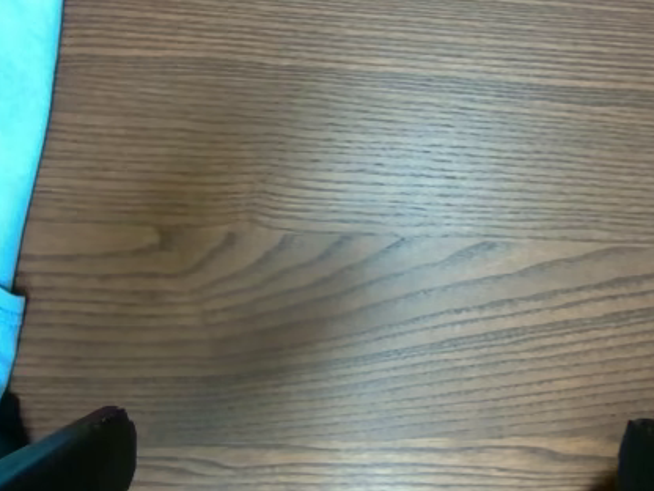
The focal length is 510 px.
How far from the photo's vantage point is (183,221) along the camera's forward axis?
0.283 m

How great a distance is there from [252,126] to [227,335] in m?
0.115

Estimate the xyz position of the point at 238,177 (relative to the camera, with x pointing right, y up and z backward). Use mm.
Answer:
(-47, 37, -282)

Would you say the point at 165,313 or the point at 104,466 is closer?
the point at 104,466

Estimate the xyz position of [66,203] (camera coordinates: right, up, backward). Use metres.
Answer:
(-0.134, 0.022, -0.281)

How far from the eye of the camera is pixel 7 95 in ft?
0.890

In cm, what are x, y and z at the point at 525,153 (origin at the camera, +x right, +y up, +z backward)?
(11.5, 5.3, -28.5)

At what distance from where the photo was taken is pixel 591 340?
11.60 inches

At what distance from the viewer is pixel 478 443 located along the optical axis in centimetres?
29.7

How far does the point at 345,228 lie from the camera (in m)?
0.286

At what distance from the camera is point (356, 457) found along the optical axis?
296 mm

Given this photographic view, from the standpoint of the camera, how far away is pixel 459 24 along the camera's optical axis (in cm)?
27.9

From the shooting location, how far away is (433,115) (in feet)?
0.926

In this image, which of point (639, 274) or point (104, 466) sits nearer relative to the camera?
point (104, 466)

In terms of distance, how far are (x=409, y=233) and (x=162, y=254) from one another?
13.5 cm

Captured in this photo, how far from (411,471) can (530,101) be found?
0.746 feet

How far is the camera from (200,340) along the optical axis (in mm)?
288

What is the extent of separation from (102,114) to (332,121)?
4.67 inches

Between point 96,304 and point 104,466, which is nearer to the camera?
point 104,466

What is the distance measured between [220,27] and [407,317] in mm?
186

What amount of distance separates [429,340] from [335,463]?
9.0 centimetres
